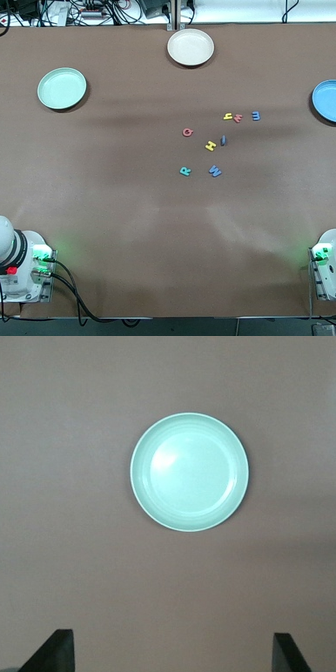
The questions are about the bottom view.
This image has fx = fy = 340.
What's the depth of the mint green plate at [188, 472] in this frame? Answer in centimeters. 59.0 cm
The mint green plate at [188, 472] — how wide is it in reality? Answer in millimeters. 201 mm
